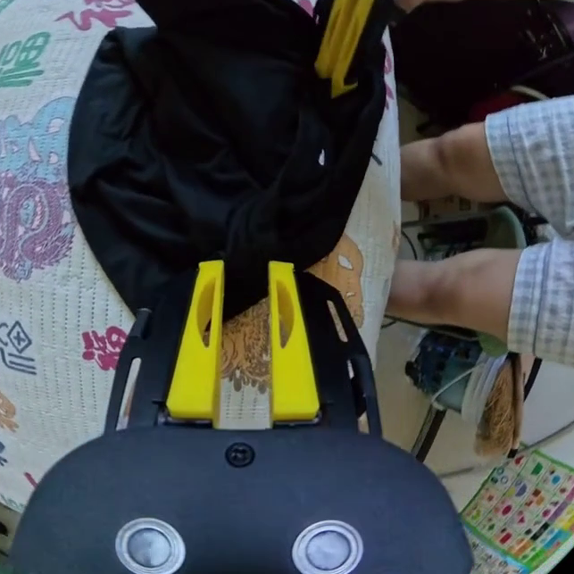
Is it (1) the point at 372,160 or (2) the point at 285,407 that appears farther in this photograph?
(1) the point at 372,160

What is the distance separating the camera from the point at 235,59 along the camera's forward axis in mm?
171

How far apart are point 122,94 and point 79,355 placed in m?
0.245

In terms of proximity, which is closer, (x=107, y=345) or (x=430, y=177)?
(x=107, y=345)

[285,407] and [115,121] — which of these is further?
[115,121]

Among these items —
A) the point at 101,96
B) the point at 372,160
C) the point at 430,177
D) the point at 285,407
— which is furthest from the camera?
the point at 430,177

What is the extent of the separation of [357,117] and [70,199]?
290mm

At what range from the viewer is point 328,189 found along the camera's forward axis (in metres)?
0.216

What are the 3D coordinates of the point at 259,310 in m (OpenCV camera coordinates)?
(-0.025, 0.021, 0.227)

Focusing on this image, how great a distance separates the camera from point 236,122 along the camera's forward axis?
18.6 centimetres

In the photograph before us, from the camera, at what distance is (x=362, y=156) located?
22.6cm

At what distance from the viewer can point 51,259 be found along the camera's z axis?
152 mm

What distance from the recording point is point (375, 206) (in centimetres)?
25.4

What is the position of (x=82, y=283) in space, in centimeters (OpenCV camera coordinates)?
(-17.1, 0.1, 16.6)

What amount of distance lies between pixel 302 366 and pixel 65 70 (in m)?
0.328

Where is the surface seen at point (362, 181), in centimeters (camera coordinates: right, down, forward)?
(8.3, -10.8, 24.5)

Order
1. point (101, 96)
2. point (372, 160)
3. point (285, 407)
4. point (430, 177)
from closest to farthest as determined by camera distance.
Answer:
1. point (285, 407)
2. point (101, 96)
3. point (372, 160)
4. point (430, 177)

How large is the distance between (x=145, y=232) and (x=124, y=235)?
0.020 metres

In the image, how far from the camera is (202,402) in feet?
0.208

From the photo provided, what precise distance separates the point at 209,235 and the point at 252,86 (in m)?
0.146

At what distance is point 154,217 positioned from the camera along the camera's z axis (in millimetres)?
180

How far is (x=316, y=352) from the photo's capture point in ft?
0.270

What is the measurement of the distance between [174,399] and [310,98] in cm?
27.1
